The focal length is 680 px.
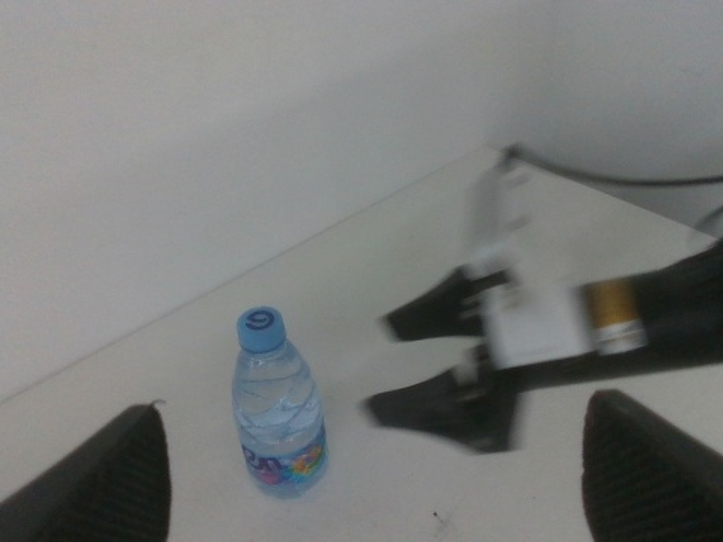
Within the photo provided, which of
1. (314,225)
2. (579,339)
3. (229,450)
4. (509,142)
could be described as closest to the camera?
(579,339)

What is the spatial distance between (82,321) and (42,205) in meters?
0.135

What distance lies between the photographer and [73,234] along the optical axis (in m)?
0.623

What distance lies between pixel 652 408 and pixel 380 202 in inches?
16.69

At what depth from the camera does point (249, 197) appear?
0.742 m

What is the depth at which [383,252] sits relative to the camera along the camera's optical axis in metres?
0.795

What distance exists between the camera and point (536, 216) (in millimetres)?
809

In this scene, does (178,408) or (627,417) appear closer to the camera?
(627,417)

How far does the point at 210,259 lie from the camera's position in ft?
2.446

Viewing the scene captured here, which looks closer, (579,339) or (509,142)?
(579,339)

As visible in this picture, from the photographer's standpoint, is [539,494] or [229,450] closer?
[539,494]

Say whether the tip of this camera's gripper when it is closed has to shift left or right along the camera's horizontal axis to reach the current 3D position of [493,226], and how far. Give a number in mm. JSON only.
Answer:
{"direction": "right", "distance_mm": 65}

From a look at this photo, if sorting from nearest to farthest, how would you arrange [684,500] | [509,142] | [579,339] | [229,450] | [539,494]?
1. [684,500]
2. [579,339]
3. [539,494]
4. [229,450]
5. [509,142]

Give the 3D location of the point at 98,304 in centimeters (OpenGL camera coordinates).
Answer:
(-26.1, -3.4, -67.7)

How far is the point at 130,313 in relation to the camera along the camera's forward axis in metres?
0.709

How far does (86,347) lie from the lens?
69.1cm

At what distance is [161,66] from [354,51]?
0.229 meters

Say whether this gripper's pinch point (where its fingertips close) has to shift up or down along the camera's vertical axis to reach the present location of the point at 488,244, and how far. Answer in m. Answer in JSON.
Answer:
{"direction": "up", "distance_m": 0.045}

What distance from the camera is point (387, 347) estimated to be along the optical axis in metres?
0.675

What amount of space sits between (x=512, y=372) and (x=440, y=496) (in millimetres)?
205

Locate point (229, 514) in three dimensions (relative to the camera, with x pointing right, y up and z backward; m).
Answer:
(-0.104, -0.192, -0.538)

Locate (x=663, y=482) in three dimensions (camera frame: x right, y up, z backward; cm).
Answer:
(4.0, -2.8, -9.1)

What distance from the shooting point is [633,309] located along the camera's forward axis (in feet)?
1.152

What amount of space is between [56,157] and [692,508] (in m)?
0.590

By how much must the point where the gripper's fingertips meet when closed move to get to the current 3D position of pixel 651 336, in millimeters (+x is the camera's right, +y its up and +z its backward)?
(143, -2, -228)

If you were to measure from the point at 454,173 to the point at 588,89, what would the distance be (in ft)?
0.782

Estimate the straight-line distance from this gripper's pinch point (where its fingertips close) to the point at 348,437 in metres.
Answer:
0.484
